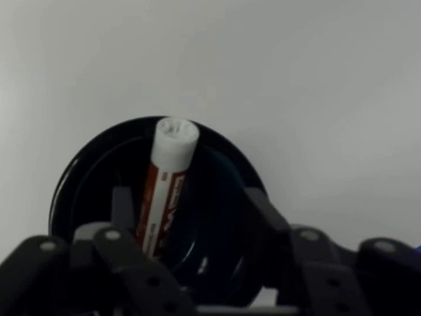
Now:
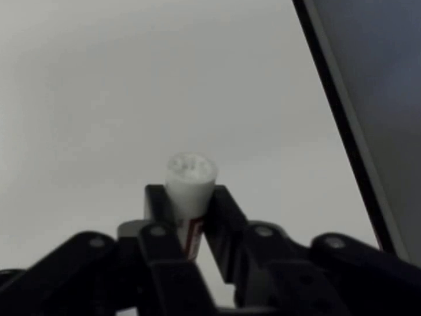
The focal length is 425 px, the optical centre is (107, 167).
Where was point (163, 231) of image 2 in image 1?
on the gripper
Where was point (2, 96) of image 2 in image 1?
out of view
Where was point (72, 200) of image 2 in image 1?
[183, 46]
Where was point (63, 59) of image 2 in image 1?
out of view
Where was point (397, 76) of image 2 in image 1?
out of view
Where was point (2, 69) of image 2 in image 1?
out of view
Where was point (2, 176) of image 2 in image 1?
[83, 33]
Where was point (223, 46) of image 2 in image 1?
out of view
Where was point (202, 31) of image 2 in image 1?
out of view
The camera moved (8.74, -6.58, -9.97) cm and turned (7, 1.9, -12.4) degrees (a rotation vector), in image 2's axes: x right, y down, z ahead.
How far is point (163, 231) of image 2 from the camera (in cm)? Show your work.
In image 1: it moves with the camera, so can't triangulate
Estimated depth: about 12.7 cm
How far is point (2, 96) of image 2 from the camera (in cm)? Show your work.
In image 1: out of view, so can't triangulate
Estimated depth: about 40.6 cm
